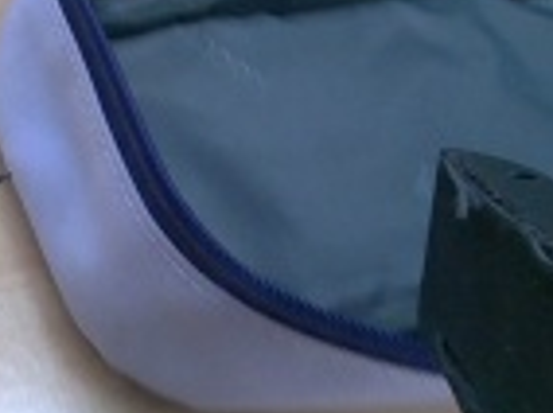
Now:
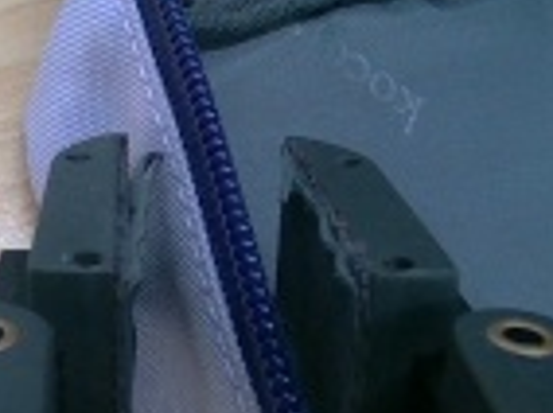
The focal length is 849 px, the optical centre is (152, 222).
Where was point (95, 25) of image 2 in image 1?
[28, 5]
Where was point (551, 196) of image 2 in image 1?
[363, 149]
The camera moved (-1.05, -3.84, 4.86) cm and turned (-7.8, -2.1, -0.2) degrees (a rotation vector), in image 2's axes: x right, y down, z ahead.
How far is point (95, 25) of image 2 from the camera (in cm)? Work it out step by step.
Same point in image 1: (28, 5)
Lens distortion: small
Corrected for the turn = (28, 5) rotated by (7.8, 2.1, 0.2) degrees = (56, -122)
Disparity in y = -122 - 25 = -147 px
Pixels from centre = -122 - 222 = -344 px
Depth = (focal length * move down - pixels from centre * move ahead) / disparity = (849 * (-3.84) - (-344) * 4.86) / (-147) = (-3260.16 - (-1671.84)) / (-147) = -1588.32 / (-147) = 10.8 cm
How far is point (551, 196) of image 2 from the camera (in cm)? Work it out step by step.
Same point in image 1: (363, 149)
Lens distortion: small
Corrected for the turn = (363, 149) rotated by (7.8, 2.1, 0.2) degrees = (402, 30)
Disparity in y = 30 - 196 = -166 px
Pixels from centre = 30 - 222 = -192 px
Depth = (focal length * move down - pixels from centre * move ahead) / disparity = (849 * (-3.84) - (-192) * 4.86) / (-166) = (-3260.16 - (-933.12)) / (-166) = -2327.04 / (-166) = 14.0 cm
